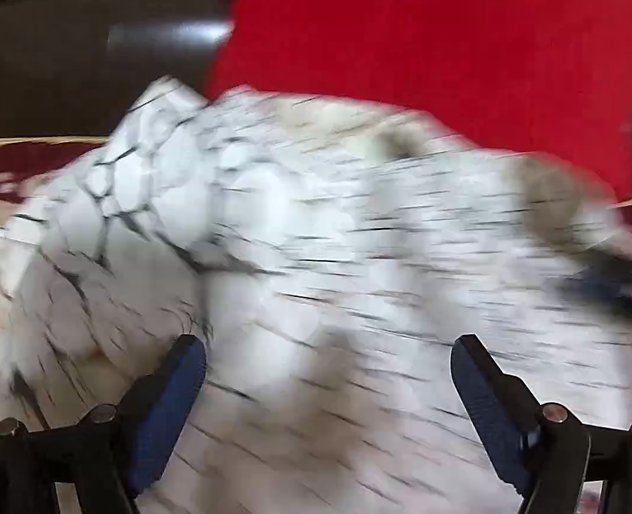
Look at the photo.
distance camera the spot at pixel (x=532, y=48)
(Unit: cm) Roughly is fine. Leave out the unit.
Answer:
39
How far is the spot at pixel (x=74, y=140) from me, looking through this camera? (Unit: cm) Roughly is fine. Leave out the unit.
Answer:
29
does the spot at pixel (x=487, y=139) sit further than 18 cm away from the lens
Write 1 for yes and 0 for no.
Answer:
1
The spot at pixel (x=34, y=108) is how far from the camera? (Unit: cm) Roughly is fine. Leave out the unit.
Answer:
27
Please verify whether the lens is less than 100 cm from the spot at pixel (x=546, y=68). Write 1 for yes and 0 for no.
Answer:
1
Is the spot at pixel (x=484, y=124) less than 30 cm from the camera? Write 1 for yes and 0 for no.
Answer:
0
